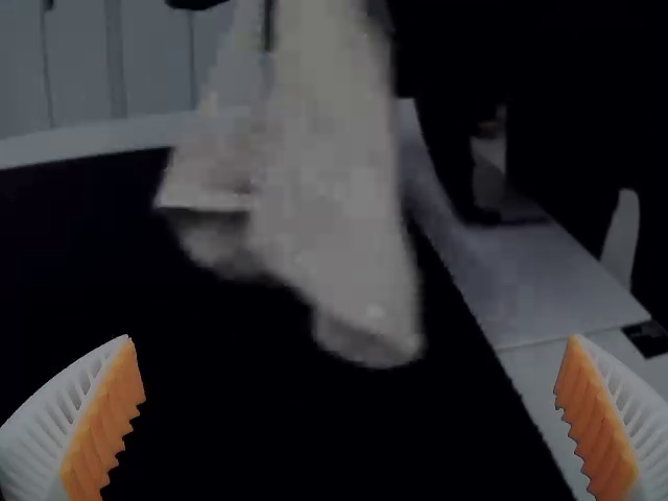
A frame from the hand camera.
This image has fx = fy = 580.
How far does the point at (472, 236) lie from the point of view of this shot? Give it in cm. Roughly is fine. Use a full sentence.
Measured from the camera, the point at (472, 236) is 63 cm away.

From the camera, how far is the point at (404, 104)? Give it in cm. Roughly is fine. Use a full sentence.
The z-distance from the camera to the point at (404, 104) is 114 cm.

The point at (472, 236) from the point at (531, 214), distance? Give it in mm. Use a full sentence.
The distance separating the point at (472, 236) and the point at (531, 214) is roughly 112 mm.

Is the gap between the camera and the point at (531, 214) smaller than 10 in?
no

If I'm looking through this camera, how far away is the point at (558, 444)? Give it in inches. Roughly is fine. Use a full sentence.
The distance from the camera to the point at (558, 444) is 14 in.

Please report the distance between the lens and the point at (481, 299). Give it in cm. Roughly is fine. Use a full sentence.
The point at (481, 299) lies at roughly 52 cm from the camera.

